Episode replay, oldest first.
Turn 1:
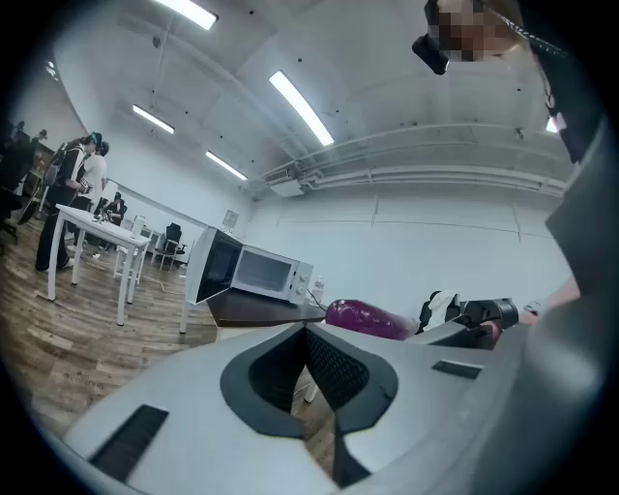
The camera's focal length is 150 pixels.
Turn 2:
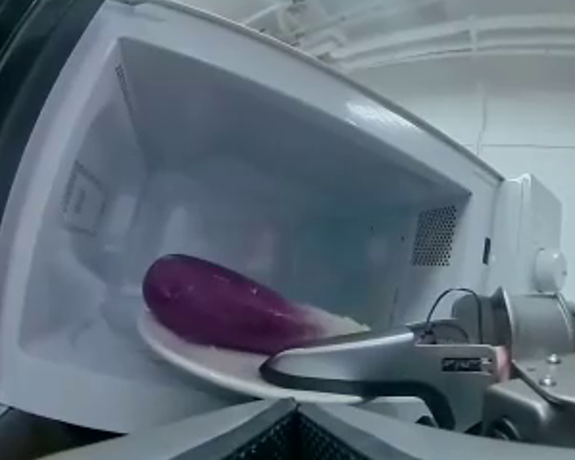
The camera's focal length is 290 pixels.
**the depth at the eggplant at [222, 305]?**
The depth is 14 centimetres.

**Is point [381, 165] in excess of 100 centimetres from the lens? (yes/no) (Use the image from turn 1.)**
yes

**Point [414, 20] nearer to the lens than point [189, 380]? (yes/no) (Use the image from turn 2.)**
no

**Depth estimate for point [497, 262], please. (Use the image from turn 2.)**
About 22 centimetres.

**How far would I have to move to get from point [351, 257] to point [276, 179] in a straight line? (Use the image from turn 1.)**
approx 254 centimetres

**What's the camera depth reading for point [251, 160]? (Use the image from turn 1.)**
Depth: 352 centimetres.

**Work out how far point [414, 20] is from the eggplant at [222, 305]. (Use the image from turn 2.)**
Estimated: 304 centimetres.

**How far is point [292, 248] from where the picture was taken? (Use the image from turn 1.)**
Estimated at 334 centimetres.

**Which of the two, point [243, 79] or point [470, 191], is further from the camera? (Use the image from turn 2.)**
Point [470, 191] is deeper.

